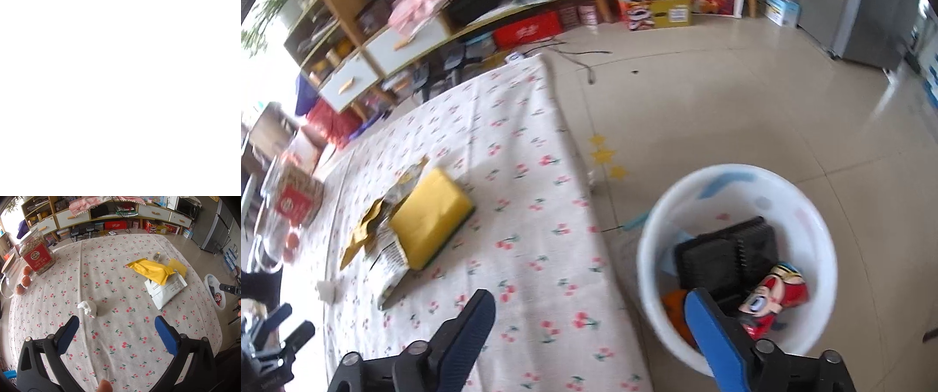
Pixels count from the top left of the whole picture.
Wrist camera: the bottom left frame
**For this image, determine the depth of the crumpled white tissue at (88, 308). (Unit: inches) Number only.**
6.6

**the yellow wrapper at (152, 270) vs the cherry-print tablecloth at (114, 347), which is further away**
yellow wrapper

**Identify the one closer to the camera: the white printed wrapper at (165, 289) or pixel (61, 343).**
pixel (61, 343)

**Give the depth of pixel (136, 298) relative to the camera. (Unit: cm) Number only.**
20.8

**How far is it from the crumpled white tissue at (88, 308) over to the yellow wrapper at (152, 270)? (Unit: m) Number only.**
0.157

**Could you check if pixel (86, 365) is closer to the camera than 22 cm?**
yes

